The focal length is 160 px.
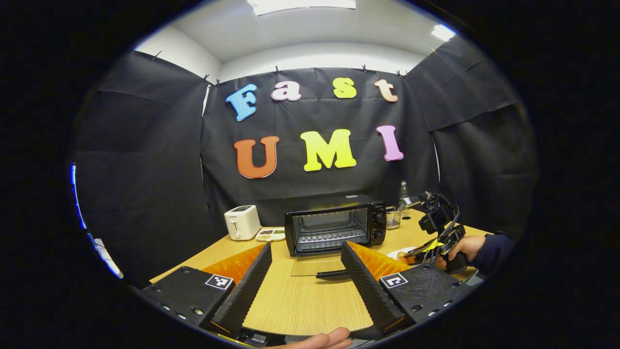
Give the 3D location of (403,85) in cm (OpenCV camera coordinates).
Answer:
(84.3, -91.5, 91.7)

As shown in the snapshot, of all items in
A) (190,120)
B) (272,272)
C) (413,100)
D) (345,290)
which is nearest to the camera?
(345,290)

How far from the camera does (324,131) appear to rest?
93.9 cm

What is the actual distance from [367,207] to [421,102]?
120.9cm

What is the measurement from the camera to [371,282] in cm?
6.7

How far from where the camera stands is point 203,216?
30.69 inches

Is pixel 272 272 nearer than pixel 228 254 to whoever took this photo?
Yes

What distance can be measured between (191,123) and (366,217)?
1122mm

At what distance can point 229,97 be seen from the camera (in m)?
0.921

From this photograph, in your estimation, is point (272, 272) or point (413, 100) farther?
point (413, 100)

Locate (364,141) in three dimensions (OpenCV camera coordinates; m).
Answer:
(0.377, -0.268, 0.935)

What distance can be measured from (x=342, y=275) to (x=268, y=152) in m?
0.823

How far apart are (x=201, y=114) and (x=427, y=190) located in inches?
67.26

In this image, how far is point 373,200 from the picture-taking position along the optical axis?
452 mm

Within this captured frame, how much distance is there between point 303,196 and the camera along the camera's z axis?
0.901 m

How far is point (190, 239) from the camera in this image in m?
0.631

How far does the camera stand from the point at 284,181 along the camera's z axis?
2.972ft

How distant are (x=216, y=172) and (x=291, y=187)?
49.9cm

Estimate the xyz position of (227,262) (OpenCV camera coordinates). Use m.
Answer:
(-0.060, 0.073, 0.090)

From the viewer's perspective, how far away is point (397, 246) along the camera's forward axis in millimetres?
401

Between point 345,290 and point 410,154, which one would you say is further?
point 410,154

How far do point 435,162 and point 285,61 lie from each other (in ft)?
5.123

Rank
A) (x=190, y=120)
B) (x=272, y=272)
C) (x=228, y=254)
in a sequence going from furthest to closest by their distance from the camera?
(x=190, y=120), (x=228, y=254), (x=272, y=272)
